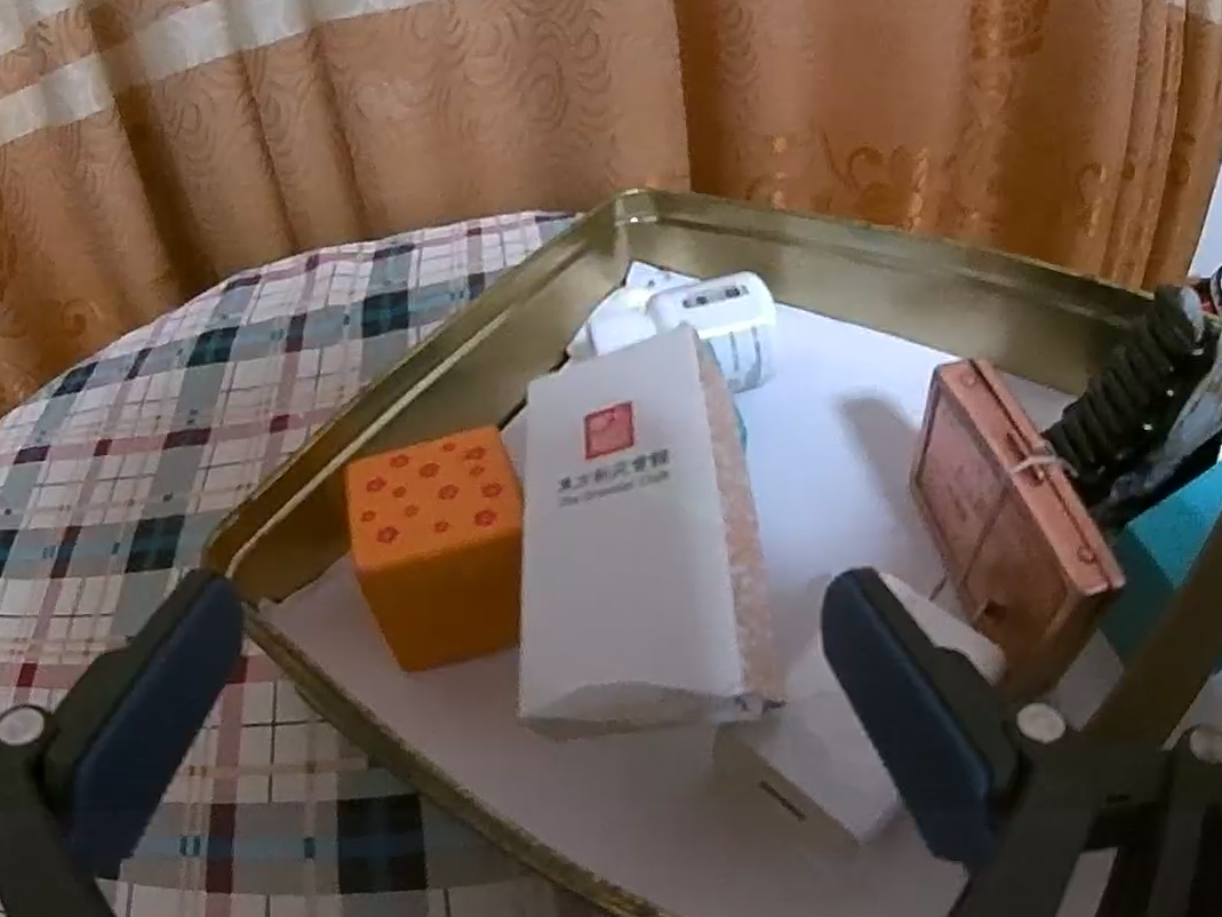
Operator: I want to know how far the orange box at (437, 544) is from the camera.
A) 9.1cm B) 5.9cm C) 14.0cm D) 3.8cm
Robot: C
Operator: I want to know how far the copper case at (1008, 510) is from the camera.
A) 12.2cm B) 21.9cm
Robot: A
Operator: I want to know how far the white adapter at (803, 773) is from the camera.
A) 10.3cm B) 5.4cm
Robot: A
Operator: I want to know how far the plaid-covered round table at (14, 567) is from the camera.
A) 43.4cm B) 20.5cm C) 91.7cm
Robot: B
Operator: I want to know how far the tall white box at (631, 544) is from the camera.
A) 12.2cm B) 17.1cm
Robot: A
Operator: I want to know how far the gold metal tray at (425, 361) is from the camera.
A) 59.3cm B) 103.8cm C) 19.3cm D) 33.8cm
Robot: C
